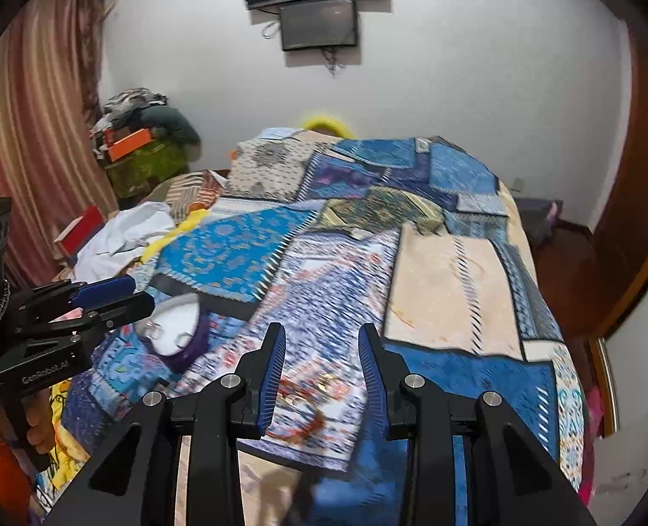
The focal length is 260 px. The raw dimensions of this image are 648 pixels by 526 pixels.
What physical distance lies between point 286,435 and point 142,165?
1681mm

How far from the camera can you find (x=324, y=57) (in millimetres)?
1096

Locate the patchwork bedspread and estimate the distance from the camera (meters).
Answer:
(450,275), 0.322 meters

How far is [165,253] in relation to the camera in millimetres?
395

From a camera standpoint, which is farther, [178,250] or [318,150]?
[318,150]

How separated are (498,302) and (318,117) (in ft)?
4.681

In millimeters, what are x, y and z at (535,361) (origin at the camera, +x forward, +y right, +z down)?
(204, 234, 106)

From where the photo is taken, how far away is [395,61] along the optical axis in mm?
1040

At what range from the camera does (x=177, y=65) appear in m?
1.165

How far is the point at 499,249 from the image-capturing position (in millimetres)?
356

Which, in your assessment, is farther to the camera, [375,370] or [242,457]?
[242,457]

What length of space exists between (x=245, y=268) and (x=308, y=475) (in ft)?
0.971

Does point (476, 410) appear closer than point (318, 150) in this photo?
Yes

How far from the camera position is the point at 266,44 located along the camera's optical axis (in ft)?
3.512

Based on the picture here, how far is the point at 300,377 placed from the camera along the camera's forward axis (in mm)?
213

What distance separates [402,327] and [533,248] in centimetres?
150.5

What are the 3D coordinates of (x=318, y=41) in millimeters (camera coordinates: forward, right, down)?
(979, -20, -1125)

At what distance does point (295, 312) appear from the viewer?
260 mm
